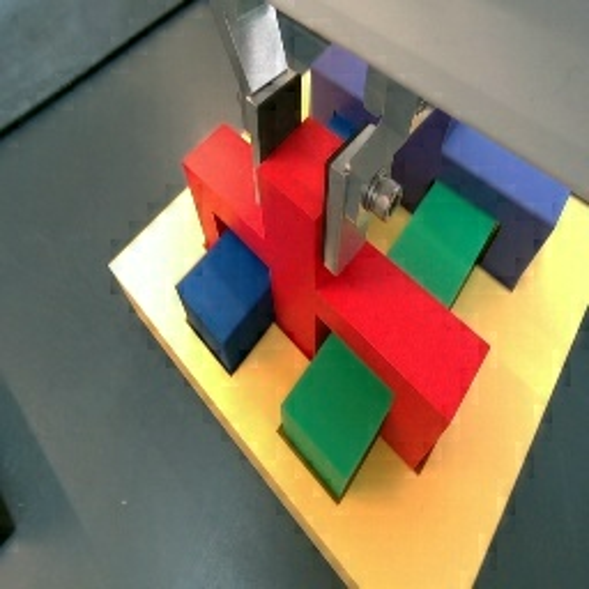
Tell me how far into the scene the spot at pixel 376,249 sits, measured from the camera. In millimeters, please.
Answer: 161 millimeters.
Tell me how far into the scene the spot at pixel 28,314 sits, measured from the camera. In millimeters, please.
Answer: 273 millimeters.
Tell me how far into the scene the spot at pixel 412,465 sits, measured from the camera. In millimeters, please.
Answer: 168 millimeters.
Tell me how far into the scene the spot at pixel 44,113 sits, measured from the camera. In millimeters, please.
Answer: 363 millimeters.
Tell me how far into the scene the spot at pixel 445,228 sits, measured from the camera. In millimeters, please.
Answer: 193 millimeters.
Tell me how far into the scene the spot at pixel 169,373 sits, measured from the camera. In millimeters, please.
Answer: 251 millimeters.
